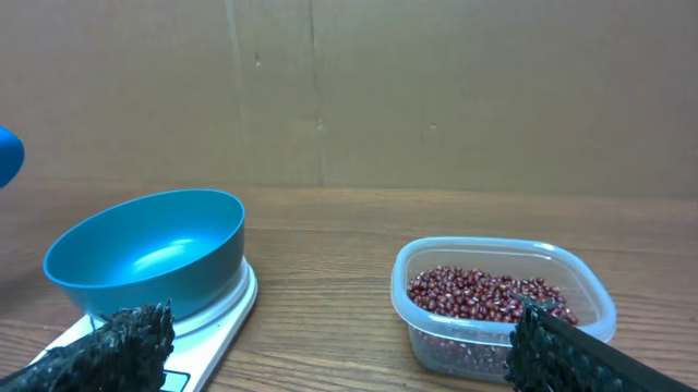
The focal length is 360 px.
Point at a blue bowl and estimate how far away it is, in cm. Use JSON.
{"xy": [154, 252], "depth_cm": 39.0}
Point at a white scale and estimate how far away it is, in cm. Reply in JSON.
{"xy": [204, 331], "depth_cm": 31.6}
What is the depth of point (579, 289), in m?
0.28
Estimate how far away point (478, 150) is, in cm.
58.4
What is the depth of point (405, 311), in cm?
26.3
